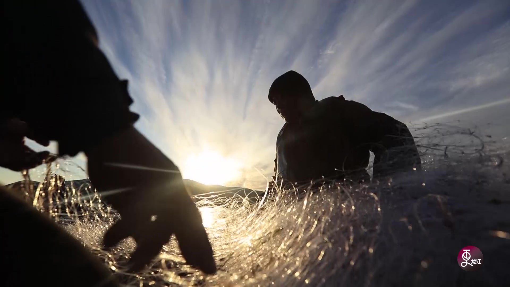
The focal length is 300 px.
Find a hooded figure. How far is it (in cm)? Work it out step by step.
Pixel: (335, 136)
Edges: (269, 100), (420, 163)
Span in the image = sqrt((420 - 269)^2 + (163 - 100)^2) = 164 px
Real span ≈ 82.0 cm
Distance from the camera = focal length * real span / span in the image = 300 * 82.0 / 164 = 150.0 cm
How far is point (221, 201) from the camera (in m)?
1.771
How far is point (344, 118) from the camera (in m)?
1.538
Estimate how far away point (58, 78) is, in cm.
75.4
